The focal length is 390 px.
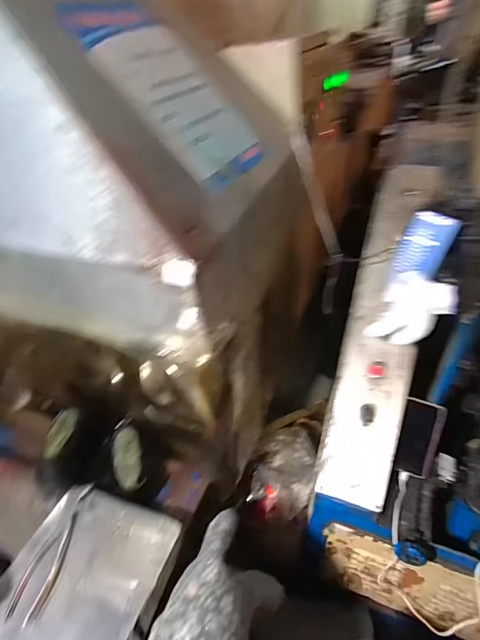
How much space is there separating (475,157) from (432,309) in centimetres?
41.9

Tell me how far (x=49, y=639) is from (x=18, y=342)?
21.94 inches

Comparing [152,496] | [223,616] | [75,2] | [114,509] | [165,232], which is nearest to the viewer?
[165,232]

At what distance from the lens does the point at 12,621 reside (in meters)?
0.542

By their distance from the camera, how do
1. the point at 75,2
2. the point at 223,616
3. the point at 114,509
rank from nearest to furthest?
the point at 223,616, the point at 75,2, the point at 114,509

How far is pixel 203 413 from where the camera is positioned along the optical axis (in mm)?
626

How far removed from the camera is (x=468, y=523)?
83.8 cm

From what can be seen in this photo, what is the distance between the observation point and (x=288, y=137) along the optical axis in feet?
2.475

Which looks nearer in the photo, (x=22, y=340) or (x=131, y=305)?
(x=131, y=305)

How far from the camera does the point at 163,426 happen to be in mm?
743

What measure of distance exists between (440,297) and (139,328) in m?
0.462

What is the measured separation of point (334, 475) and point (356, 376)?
0.203 m

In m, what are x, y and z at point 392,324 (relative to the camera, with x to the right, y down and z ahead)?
(0.254, 0.007, 0.656)

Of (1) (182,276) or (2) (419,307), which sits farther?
(2) (419,307)

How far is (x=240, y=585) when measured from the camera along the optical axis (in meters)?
0.539

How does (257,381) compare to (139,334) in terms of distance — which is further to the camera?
(257,381)

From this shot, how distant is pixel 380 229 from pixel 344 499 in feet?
1.913

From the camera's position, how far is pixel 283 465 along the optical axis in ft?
3.400

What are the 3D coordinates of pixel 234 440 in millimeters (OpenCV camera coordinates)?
(-11, 230, 754)

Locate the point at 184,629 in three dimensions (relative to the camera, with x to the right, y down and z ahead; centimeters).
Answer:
(-6.8, 37.9, 48.1)

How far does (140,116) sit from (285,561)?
1.190 m

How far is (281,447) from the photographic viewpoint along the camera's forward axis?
105.2cm

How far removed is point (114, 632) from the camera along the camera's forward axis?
52.6 cm
